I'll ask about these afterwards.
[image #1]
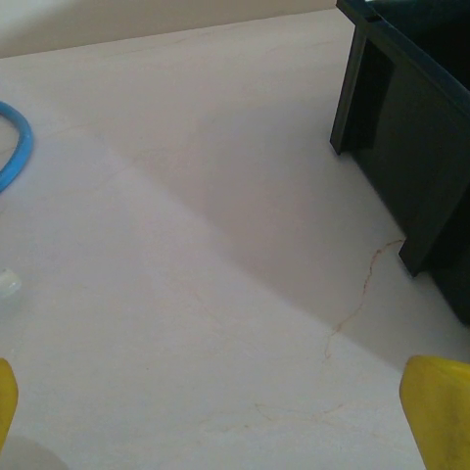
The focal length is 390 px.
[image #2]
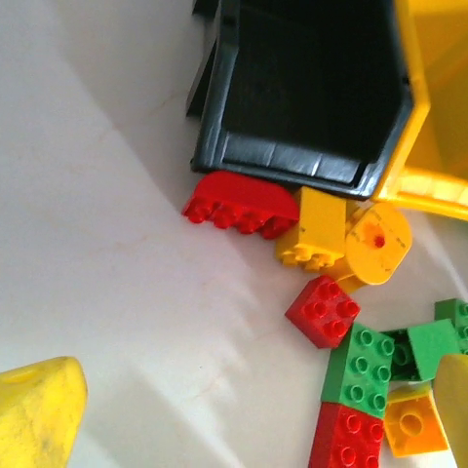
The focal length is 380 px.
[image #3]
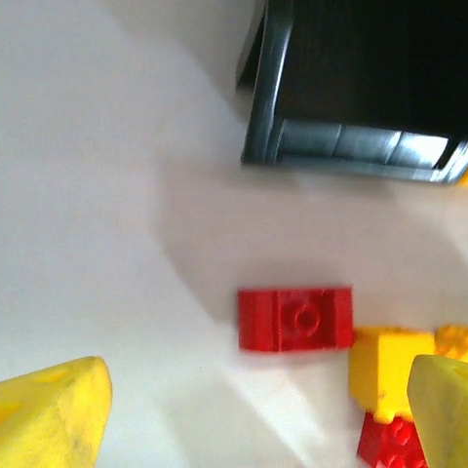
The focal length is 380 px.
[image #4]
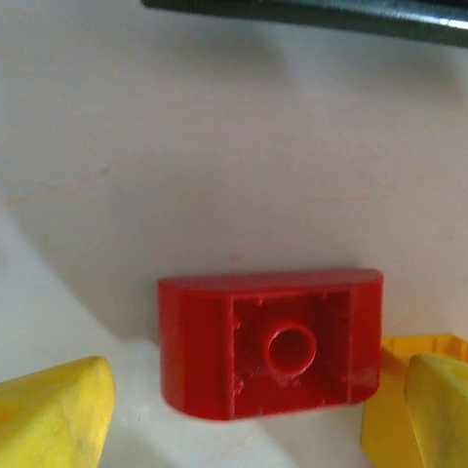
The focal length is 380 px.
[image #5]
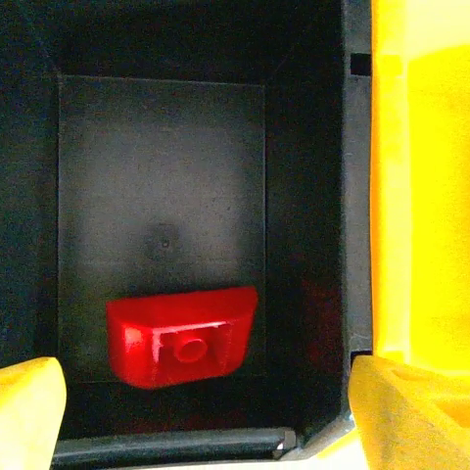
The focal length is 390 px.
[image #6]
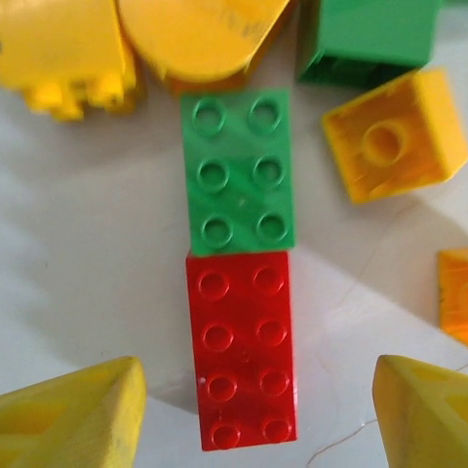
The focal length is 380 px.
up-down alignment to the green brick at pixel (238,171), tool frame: 4.0 centimetres up.
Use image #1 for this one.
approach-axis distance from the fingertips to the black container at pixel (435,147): 8.5 centimetres.
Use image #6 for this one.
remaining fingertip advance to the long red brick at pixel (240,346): 2.2 centimetres.
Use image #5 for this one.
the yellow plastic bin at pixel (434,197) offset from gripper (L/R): 11.8 centimetres right.
